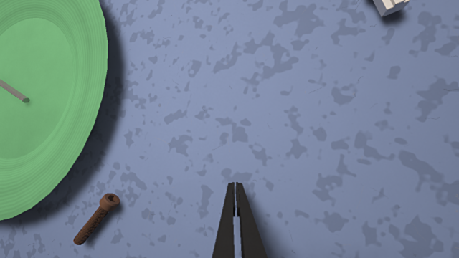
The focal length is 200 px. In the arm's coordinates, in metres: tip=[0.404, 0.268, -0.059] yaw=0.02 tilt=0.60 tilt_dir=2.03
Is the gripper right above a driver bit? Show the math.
Driver bit: at (13, 92)
Going straight down, the gripper lands at: (238, 184)
Gap right in the image: about -0.209 m
Gap up in the image: about 0.077 m
Image right, in the arm's axes = (cos(yaw), sin(yaw)) = (cos(0.02), sin(0.02)) = (1.000, 0.020)
Image up, in the arm's axes = (-sin(yaw), cos(yaw)) = (-0.020, 1.000)
Move = gap right * image right + gap up * image up = -0.209 * (1.000, 0.020) + 0.077 * (-0.020, 1.000) = (-0.211, 0.073) m
Target = tip + move = (0.404, 0.268) + (-0.211, 0.073) = (0.193, 0.341) m
Length of the move = sqrt((-0.211)^2 + 0.073^2) = 0.223 m
Lined up (within 0.02 m)? 0.223 >= 0.02, so no
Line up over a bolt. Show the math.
Bolt: at (104, 208)
Going straight down, the gripper lands at: (238, 184)
Gap right in the image: about -0.093 m
Gap up in the image: about -0.018 m
Image right, in the arm's axes = (cos(yaw), sin(yaw)) = (cos(0.02), sin(0.02)) = (1.000, 0.020)
Image up, in the arm's axes = (-sin(yaw), cos(yaw)) = (-0.020, 1.000)
Move = gap right * image right + gap up * image up = -0.093 * (1.000, 0.020) + (-0.018) * (-0.020, 1.000) = (-0.093, -0.020) m
Target = tip + move = (0.404, 0.268) + (-0.093, -0.020) = (0.311, 0.248) m
Length of the move = sqrt((-0.093)^2 + (-0.020)^2) = 0.095 m
Lined up before moving (within 0.02 m)? 0.095 >= 0.02, so no
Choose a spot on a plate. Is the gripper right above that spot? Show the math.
Plate: at (57, 88)
Going straight down, the gripper lands at: (238, 184)
Gap right in the image: about -0.163 m
Gap up in the image: about 0.078 m
Image right, in the arm's axes = (cos(yaw), sin(yaw)) = (cos(0.02), sin(0.02)) = (1.000, 0.020)
Image up, in the arm's axes = (-sin(yaw), cos(yaw)) = (-0.020, 1.000)
Move = gap right * image right + gap up * image up = -0.163 * (1.000, 0.020) + 0.078 * (-0.020, 1.000) = (-0.165, 0.075) m
Target = tip + move = (0.404, 0.268) + (-0.165, 0.075) = (0.239, 0.343) m
Length of the move = sqrt((-0.165)^2 + 0.075^2) = 0.181 m
Lined up (within 0.02 m)? 0.181 >= 0.02, so no
